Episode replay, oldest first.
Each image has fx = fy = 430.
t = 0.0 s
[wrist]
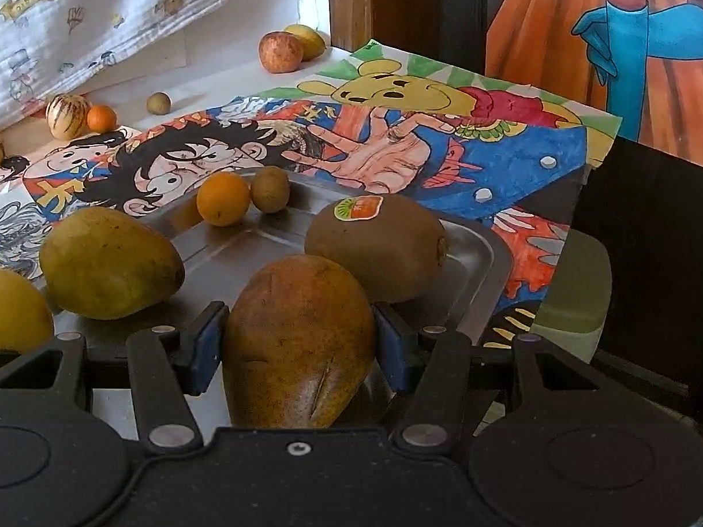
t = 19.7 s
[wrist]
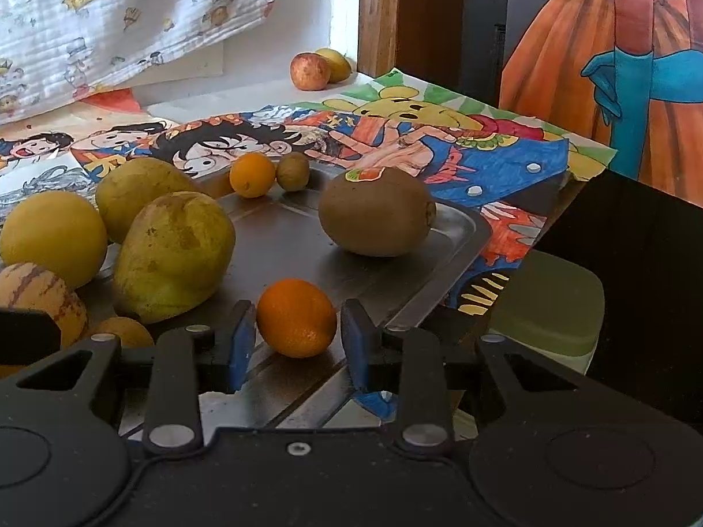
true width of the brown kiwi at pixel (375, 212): 2.5 inches
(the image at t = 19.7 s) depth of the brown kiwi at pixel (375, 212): 8.4 inches
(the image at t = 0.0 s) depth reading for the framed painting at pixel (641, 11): 17.6 inches
